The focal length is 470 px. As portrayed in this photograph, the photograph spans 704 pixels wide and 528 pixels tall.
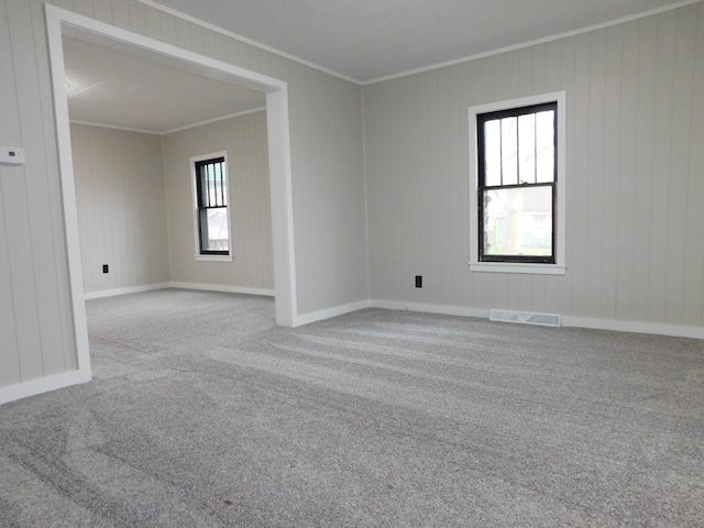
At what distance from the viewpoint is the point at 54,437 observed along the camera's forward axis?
2.23 metres

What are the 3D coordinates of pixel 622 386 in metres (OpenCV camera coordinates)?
(1.56, 0.71, 2.71)

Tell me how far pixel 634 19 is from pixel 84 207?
706 cm

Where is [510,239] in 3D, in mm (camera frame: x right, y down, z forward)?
(1553, -242, 4586)

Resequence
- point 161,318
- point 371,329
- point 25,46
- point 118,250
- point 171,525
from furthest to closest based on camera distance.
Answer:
point 118,250, point 161,318, point 371,329, point 25,46, point 171,525

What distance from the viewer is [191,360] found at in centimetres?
348

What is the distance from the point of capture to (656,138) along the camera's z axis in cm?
376

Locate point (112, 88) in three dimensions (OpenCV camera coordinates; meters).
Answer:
(-2.70, -1.98, 5.29)

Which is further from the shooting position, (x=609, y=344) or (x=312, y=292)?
(x=312, y=292)

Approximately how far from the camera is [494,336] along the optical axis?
3969mm

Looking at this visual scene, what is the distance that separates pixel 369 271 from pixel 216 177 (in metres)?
3.25

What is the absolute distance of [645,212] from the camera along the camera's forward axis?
151 inches

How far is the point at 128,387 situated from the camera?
291 centimetres

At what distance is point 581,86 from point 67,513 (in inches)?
178

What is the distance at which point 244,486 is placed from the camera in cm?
176

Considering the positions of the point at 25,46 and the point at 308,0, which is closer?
the point at 25,46

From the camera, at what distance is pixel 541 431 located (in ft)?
7.07

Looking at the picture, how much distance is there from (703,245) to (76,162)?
24.9 feet

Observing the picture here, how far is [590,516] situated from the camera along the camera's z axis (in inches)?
60.3

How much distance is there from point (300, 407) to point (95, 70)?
4133mm

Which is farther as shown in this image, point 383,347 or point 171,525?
point 383,347

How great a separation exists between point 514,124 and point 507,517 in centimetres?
378

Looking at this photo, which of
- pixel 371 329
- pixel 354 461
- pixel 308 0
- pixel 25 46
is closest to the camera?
pixel 354 461
